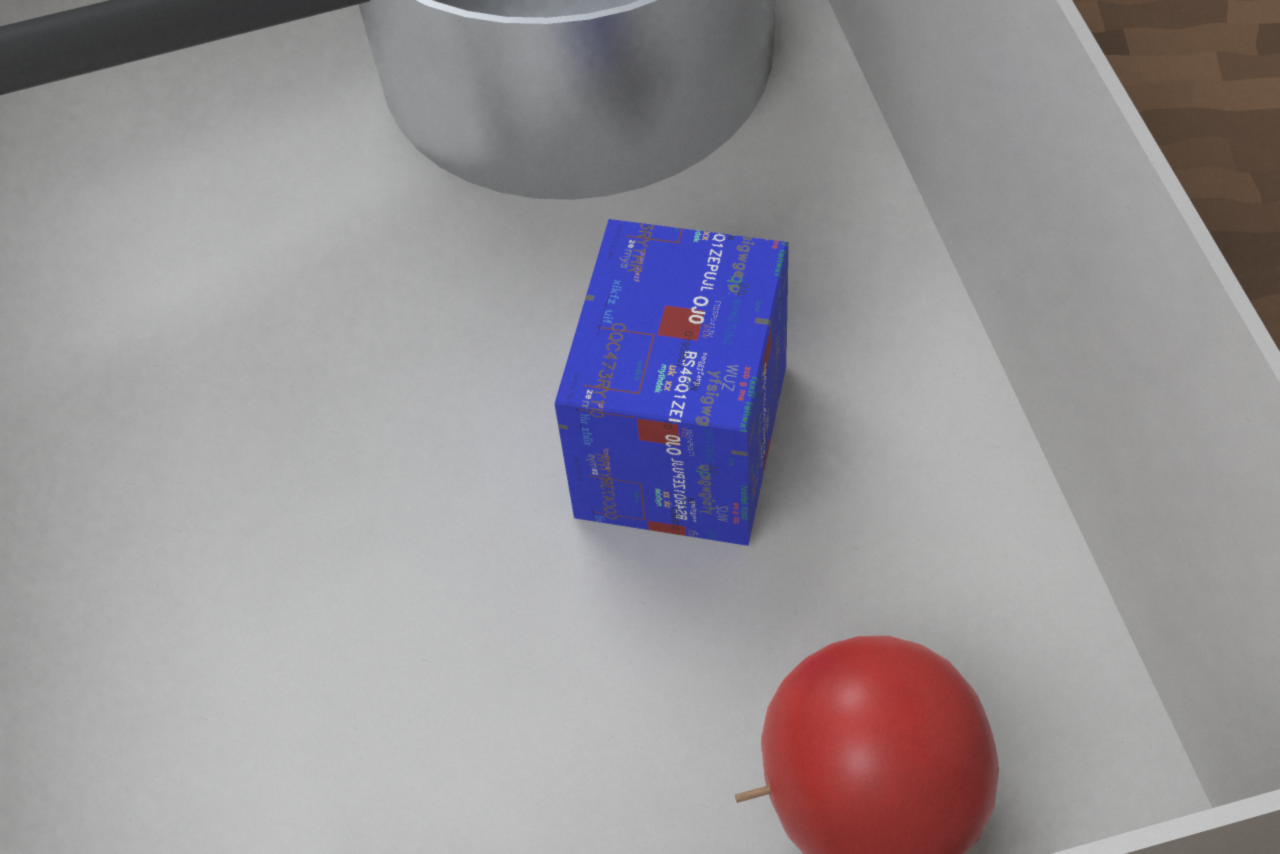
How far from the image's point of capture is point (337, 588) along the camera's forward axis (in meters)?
0.604

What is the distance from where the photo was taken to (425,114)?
68.5 cm

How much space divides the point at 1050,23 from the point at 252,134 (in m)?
0.349

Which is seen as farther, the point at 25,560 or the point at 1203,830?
the point at 25,560

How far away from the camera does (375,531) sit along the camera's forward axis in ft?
2.021

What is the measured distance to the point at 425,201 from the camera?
2.297 ft

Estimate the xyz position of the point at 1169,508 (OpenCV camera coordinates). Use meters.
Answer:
(0.155, 0.024, 0.518)

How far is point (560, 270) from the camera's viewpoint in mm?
677

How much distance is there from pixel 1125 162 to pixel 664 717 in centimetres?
22.4

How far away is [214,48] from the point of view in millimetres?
756

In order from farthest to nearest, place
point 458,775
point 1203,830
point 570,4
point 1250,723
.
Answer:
point 570,4 → point 458,775 → point 1250,723 → point 1203,830

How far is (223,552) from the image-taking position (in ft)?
2.017

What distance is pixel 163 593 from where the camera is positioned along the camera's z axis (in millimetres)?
607

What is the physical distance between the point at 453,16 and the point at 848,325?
0.593 ft

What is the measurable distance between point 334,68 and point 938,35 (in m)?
0.265

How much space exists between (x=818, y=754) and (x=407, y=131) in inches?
13.29

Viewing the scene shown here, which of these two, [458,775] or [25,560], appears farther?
[25,560]

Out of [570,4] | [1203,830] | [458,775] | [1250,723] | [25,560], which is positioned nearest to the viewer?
[1203,830]

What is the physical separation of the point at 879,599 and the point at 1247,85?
11.17 inches

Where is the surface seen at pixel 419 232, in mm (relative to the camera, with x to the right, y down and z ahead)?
(-86, -76, 691)

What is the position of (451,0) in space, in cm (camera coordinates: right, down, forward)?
(-8.1, -18.2, 75.8)

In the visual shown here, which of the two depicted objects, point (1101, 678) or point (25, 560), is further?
point (25, 560)

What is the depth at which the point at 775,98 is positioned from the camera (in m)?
0.720
